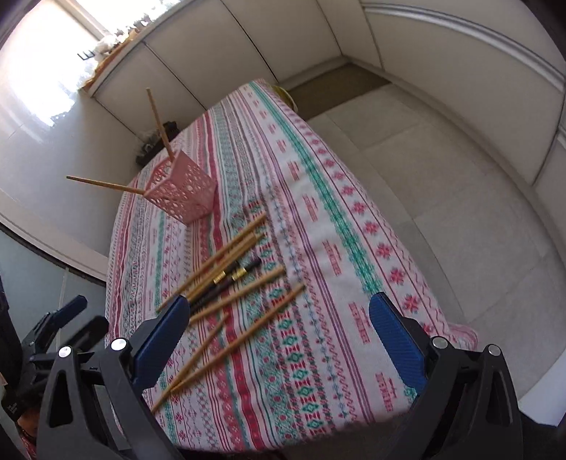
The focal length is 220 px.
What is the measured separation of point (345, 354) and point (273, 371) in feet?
0.244

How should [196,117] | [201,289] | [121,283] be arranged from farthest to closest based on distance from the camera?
[196,117] → [121,283] → [201,289]

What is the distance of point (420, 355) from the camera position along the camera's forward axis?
57 millimetres

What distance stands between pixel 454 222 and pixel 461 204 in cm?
6.2

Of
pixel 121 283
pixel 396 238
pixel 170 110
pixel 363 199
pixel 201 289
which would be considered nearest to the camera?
pixel 396 238

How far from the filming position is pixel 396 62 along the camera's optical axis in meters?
0.584

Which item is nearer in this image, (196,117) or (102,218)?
(102,218)

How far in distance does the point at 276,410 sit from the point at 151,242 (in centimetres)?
39.6

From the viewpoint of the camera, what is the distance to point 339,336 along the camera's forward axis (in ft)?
0.597

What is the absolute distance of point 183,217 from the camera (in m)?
0.358

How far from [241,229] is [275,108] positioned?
28.2 centimetres

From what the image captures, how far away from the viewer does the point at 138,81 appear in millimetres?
761

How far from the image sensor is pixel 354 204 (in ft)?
0.776

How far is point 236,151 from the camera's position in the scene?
41.3 cm

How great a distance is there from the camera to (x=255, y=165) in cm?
35.7

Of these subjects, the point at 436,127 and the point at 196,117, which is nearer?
the point at 436,127

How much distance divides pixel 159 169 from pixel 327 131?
65.8 centimetres

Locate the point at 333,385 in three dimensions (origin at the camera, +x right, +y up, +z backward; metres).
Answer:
(0.045, -0.137, -0.161)

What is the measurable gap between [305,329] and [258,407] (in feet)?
0.330

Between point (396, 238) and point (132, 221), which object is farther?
point (132, 221)

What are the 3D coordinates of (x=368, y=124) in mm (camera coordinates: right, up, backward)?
(312, 386, -715)

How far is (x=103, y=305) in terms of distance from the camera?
0.425 m

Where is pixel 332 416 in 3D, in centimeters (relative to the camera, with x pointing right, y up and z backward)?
(4.5, -16.4, -14.3)
